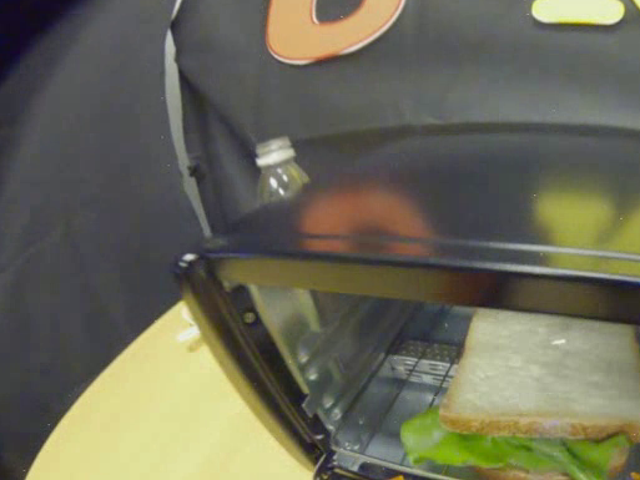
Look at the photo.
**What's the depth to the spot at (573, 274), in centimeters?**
8.3 centimeters

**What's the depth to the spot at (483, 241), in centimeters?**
11.1 centimeters

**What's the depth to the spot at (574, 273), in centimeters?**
8.3 centimeters

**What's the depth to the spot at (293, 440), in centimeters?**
19.5 centimeters

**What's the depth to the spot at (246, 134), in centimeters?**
77.8 centimeters

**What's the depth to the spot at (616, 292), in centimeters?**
7.6 centimeters

